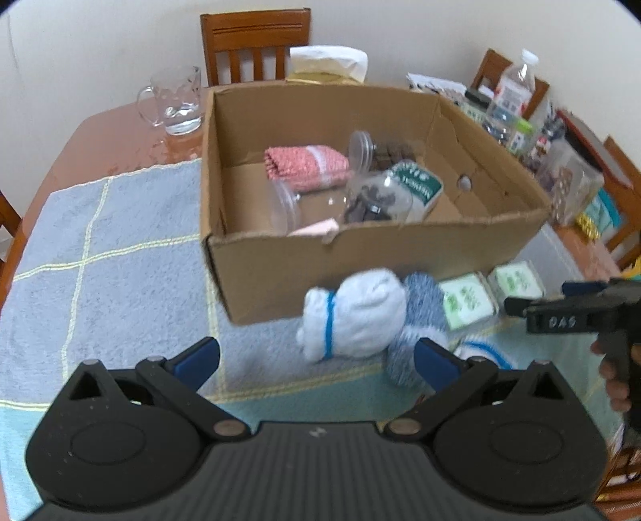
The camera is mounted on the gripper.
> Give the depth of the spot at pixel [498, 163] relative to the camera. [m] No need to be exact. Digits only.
0.26
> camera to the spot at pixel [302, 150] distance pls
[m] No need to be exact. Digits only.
0.31
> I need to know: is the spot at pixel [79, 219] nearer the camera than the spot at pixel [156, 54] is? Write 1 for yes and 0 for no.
1
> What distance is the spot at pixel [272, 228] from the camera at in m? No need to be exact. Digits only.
0.29
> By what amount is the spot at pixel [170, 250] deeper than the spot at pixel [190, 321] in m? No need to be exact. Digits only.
0.04
